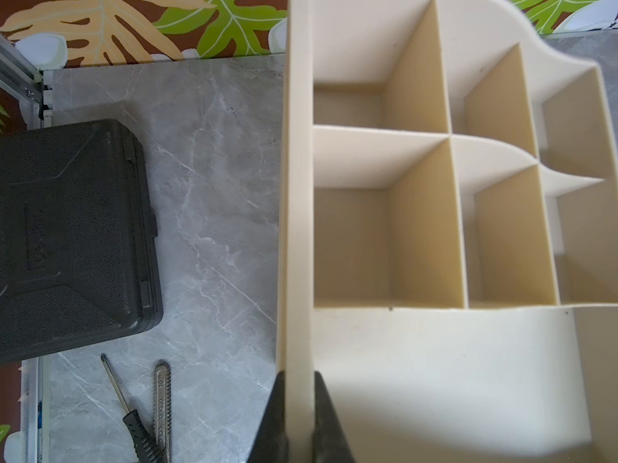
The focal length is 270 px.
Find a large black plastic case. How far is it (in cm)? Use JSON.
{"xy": [49, 192], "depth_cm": 29.0}
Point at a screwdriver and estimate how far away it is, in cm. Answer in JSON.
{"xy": [148, 451], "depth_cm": 29.4}
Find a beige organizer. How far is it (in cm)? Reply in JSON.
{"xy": [473, 376], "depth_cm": 15.7}
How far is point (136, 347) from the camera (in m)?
0.329
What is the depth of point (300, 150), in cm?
9.0
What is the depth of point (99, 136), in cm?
30.2
